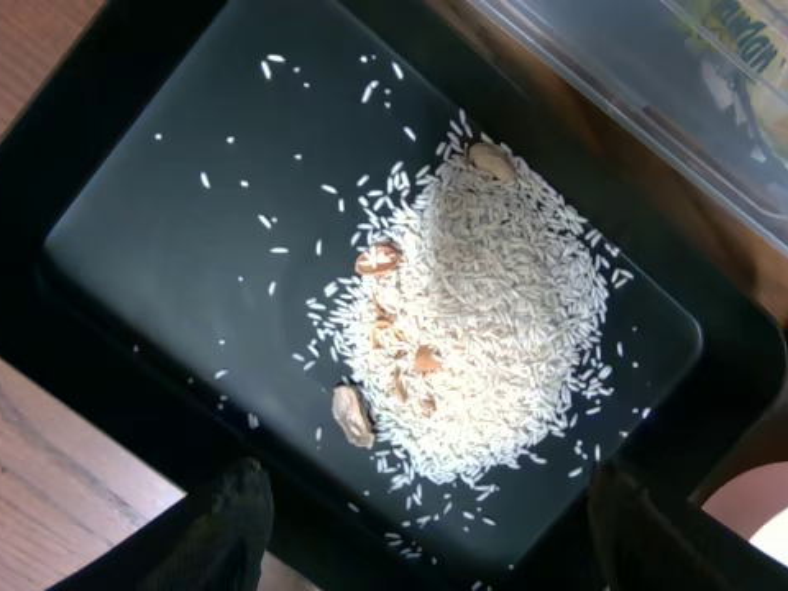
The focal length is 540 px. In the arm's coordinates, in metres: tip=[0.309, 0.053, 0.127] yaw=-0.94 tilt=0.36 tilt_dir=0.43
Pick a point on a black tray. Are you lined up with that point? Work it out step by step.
Black tray: at (105, 304)
Spot straight below the gripper: (400, 346)
Offset right in the picture: about -0.123 m
Offset up in the picture: about 0.017 m
Picture right, in the arm's axes = (cos(yaw), sin(yaw)) = (cos(-0.94), sin(-0.94)) = (0.590, -0.808)
Picture up, in the arm's axes = (-sin(yaw), cos(yaw)) = (0.808, 0.590)
Move = offset right * picture right + offset up * picture up = -0.123 * (0.590, -0.808) + 0.017 * (0.808, 0.590) = (-0.059, 0.109) m
New position = tip + move = (0.309, 0.053) + (-0.059, 0.109) = (0.250, 0.162) m
Length of the move = sqrt((-0.059)^2 + 0.109^2) = 0.124 m
Lined up (within 0.02 m)? 0.124 >= 0.02, so no
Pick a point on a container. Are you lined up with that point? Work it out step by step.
Container: at (777, 92)
Spot straight below the gripper: (400, 346)
Offset right in the picture: about 0.120 m
Offset up in the picture: about 0.093 m
Picture right, in the arm's axes = (cos(yaw), sin(yaw)) = (cos(-0.94), sin(-0.94)) = (0.590, -0.808)
Picture up, in the arm's axes = (-sin(yaw), cos(yaw)) = (0.808, 0.590)
Move = offset right * picture right + offset up * picture up = 0.120 * (0.590, -0.808) + 0.093 * (0.808, 0.590) = (0.146, -0.042) m
New position = tip + move = (0.309, 0.053) + (0.146, -0.042) = (0.455, 0.011) m
Length of the move = sqrt(0.146^2 + (-0.042)^2) = 0.152 m
Lined up (within 0.02 m)? 0.152 >= 0.02, so no
